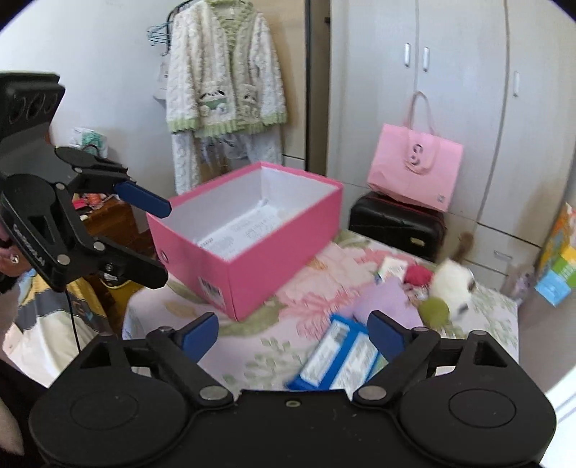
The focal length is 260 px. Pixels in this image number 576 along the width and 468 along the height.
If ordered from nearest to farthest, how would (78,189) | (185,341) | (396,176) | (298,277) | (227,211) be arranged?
1. (185,341)
2. (78,189)
3. (298,277)
4. (227,211)
5. (396,176)

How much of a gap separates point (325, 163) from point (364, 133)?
0.44m

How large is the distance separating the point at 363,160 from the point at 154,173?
1.23 meters

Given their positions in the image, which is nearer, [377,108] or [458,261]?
[377,108]

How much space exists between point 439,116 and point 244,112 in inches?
31.56

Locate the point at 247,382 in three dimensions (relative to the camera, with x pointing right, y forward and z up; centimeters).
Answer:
(-5.2, 28.4, -14.8)

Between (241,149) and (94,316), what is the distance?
116.8 centimetres

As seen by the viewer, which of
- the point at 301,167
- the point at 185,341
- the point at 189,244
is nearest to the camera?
the point at 185,341

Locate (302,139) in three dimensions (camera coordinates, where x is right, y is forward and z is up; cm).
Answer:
(5.1, 127.3, 58.3)

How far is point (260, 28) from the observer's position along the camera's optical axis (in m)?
0.88

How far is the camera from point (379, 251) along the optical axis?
19.42 inches

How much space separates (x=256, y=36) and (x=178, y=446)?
132.6 cm

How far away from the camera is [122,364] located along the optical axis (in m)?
0.06

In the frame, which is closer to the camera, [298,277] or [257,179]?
[298,277]

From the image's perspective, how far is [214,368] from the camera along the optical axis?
0.30m

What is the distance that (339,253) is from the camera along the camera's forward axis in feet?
1.60

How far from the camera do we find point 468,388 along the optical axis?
2.02 inches

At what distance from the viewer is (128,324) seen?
0.36 m

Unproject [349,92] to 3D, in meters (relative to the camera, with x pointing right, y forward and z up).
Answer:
(0.230, 0.922, 0.654)

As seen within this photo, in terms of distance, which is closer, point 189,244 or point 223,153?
point 189,244

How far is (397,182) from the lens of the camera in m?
0.88

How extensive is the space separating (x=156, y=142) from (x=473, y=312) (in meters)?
1.71

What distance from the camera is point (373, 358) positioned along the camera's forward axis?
296 mm
